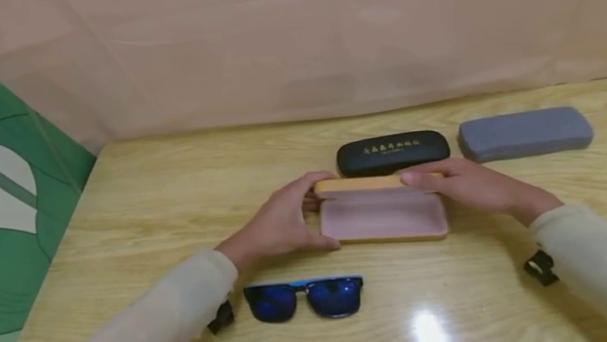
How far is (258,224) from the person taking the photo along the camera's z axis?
1.637 feet

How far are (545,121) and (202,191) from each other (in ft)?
1.666

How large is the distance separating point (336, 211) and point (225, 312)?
0.651 feet

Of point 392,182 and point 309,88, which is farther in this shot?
point 309,88

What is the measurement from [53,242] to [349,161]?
0.465 m

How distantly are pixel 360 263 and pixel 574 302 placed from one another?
0.222 meters

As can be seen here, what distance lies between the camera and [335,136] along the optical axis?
672mm

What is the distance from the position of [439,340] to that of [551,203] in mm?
196

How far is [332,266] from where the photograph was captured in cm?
52.9

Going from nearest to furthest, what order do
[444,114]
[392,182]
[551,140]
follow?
[392,182]
[551,140]
[444,114]

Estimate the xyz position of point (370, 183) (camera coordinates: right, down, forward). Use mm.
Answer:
(80, 16, 505)

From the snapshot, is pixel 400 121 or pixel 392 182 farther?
pixel 400 121

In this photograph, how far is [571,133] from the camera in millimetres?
556

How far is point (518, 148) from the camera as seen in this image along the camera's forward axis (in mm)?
561

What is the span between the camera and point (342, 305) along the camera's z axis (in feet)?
1.647

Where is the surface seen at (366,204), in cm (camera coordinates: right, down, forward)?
(8.5, 4.8, 57.2)

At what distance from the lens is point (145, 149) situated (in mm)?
736

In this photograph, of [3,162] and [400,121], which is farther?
[400,121]

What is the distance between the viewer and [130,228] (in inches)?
24.77

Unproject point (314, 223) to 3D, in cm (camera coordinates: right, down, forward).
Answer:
(1.4, 7.8, 57.4)

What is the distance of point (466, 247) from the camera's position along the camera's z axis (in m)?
0.527

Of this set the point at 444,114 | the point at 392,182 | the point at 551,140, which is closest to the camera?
the point at 392,182

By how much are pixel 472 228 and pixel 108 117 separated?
0.583 m
